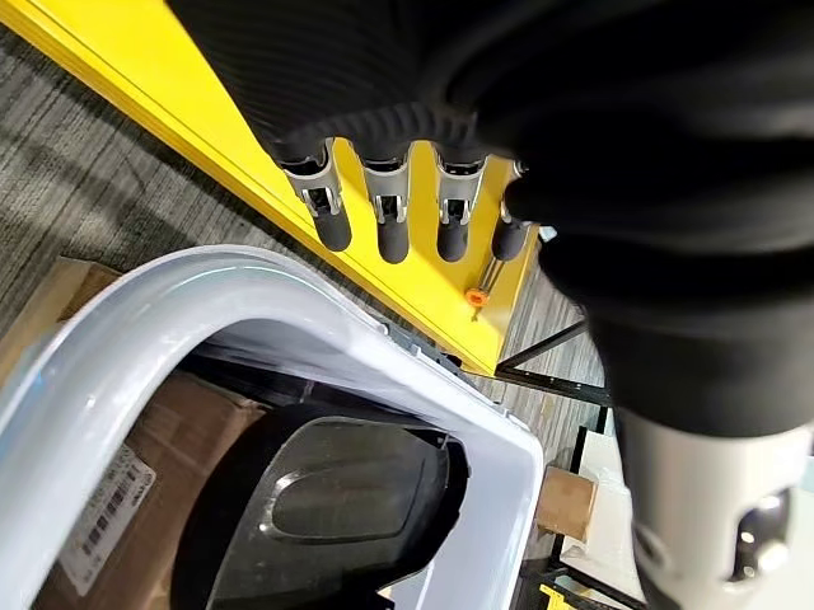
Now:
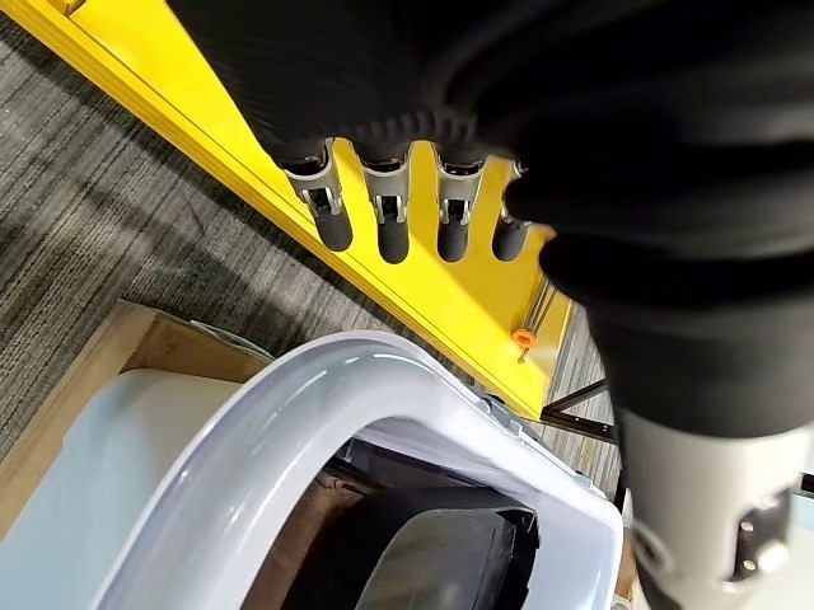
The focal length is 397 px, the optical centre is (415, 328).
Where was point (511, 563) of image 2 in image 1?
[446, 492]
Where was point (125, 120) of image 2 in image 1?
[54, 71]
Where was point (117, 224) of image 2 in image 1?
[52, 180]
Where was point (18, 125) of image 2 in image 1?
out of view
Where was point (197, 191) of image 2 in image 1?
[135, 146]
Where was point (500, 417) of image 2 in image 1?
[398, 339]
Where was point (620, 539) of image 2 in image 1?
[540, 466]
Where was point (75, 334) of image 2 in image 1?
[16, 292]
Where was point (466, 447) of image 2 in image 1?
[359, 361]
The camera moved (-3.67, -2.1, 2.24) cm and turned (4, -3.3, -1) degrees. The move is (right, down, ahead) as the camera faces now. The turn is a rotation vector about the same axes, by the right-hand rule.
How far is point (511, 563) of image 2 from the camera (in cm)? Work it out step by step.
Same point in image 1: (446, 492)
Lens distortion: small
Without the rotation = (446, 492) rotated by (-4, 3.3, 1) degrees = (467, 527)
Disparity in x = 467 - 511 = -44 px
Pixels from centre = 467 - 415 = 52 px
Depth = (focal length * move right - pixels from centre * move ahead) / disparity = (397 * (-3.67) - 52 * 2.24) / (-44) = (-1456.99 - 116.48) / (-44) = -1573.47 / (-44) = 35.8 cm
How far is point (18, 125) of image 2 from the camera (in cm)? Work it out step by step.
Same point in image 1: out of view, so can't triangulate
Depth ~ 37.4 cm
